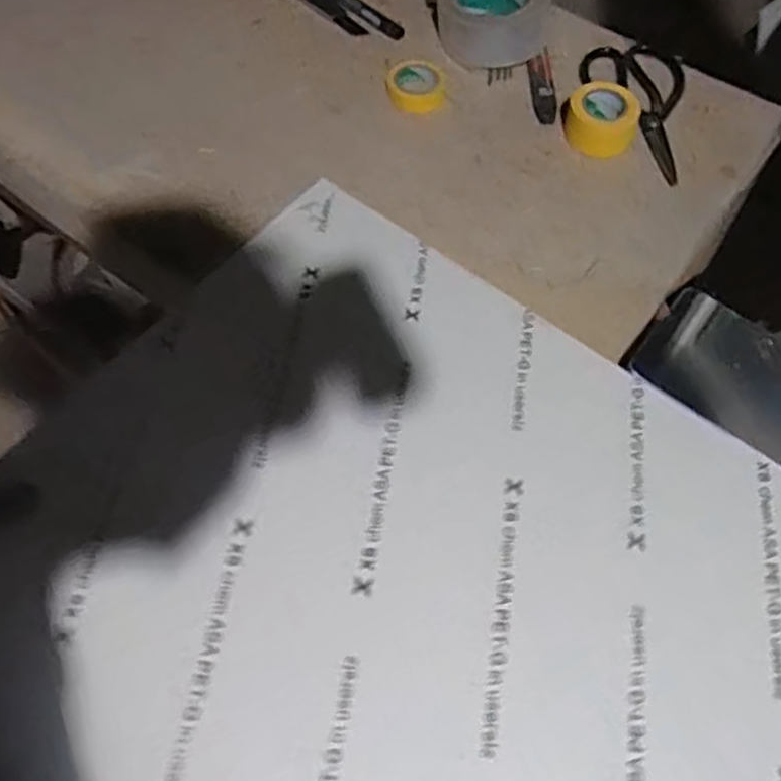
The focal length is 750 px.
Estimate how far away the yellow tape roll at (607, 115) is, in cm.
71.1
